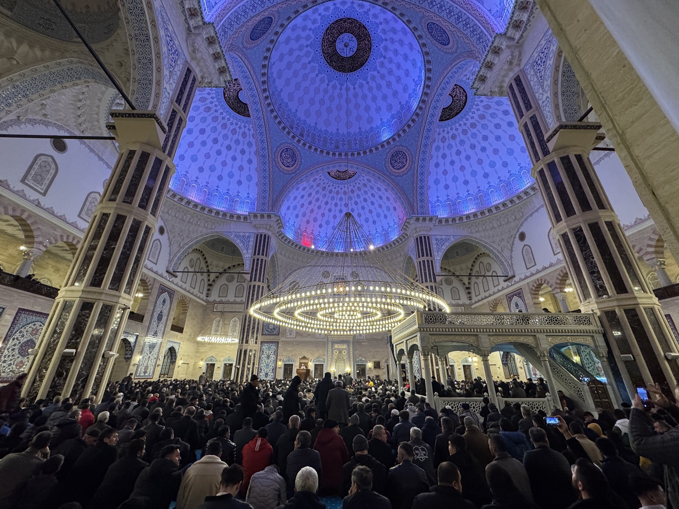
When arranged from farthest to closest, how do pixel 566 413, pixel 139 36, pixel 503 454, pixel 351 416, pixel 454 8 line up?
pixel 454 8 > pixel 139 36 > pixel 566 413 > pixel 351 416 > pixel 503 454

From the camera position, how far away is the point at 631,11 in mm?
1371

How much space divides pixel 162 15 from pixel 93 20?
148 cm

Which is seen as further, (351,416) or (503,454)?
(351,416)

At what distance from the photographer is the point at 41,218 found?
898 cm

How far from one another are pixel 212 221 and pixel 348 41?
12.1m

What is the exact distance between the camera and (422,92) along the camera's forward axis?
15.3 meters

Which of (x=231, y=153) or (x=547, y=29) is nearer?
(x=547, y=29)

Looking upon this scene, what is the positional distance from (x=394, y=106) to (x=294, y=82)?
5827mm

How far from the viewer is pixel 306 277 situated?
19.9 metres

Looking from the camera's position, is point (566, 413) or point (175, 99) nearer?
point (566, 413)

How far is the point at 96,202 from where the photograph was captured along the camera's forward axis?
10898 millimetres

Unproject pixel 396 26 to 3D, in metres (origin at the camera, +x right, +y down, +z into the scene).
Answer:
(2.83, -11.38, 14.86)

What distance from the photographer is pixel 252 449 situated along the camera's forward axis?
3.06 meters

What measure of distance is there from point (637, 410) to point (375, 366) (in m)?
18.1

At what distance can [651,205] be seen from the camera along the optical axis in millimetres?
1328

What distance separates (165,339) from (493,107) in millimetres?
19995

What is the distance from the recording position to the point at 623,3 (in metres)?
1.41

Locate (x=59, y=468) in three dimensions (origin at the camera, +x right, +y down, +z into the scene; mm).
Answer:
(-1967, 1502, 2090)

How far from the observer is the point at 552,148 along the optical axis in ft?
24.3

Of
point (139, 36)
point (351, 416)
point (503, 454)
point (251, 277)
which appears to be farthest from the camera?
point (251, 277)

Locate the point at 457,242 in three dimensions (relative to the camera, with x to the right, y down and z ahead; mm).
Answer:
(6987, -697, 17656)

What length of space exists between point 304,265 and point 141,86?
521 inches
